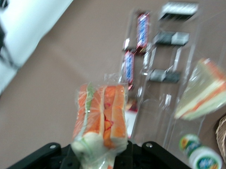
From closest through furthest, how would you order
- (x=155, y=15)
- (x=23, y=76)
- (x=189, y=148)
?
(x=189, y=148) < (x=155, y=15) < (x=23, y=76)

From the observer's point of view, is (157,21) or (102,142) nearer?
(102,142)

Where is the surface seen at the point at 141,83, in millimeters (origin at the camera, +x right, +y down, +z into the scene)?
(103, -2, 493)

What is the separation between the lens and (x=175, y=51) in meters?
0.467

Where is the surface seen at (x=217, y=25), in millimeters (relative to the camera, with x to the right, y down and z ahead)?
(344, -196, 445)

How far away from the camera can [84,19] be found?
49.3 cm

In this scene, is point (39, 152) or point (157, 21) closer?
point (39, 152)

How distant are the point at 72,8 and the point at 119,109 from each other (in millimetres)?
504

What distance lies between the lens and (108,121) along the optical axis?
10.5cm

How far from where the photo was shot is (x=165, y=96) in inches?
19.24

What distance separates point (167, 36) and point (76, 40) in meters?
0.319

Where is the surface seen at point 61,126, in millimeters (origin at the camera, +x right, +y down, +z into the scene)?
(-211, 170, 553)

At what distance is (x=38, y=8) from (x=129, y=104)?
1.386 feet

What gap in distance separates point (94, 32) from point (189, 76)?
14.62 inches

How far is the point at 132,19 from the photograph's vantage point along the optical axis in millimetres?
472

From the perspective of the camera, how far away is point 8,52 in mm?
487

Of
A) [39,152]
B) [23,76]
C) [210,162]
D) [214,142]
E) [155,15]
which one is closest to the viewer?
[39,152]

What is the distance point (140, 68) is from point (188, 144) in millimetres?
273

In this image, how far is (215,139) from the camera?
48.8cm

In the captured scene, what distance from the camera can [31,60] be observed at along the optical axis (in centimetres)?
53.6

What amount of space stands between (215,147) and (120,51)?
496mm

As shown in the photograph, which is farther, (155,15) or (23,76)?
(23,76)

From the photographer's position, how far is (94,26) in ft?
1.611
